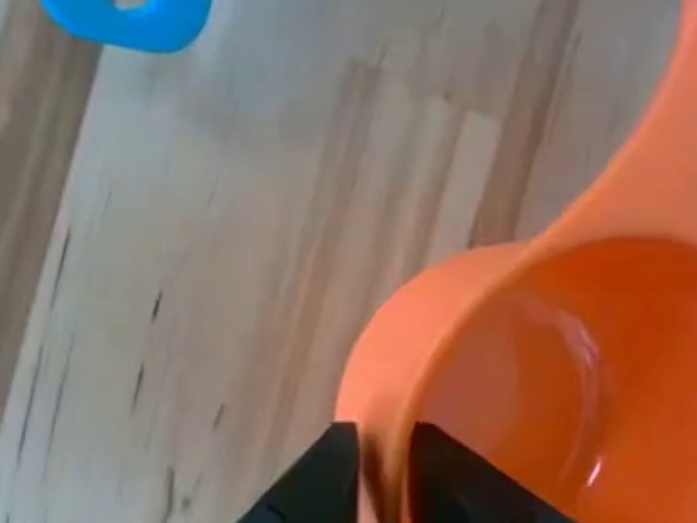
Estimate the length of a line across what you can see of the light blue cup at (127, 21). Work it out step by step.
Physical size ≈ 2.5 cm
Edge pixels: (57, 21), (204, 21)
Size in pixels = 204 - 57 = 147 px
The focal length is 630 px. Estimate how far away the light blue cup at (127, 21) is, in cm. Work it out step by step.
Depth = focal length · physical size / size in pixels = 630 · 2.5 / 147 = 10.7 cm
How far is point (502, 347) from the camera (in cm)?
14.4
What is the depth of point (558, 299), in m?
0.141
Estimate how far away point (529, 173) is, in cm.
15.0
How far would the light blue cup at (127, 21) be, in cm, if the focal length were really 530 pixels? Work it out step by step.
Depth = focal length · physical size / size in pixels = 530 · 2.5 / 147 = 9.0 cm
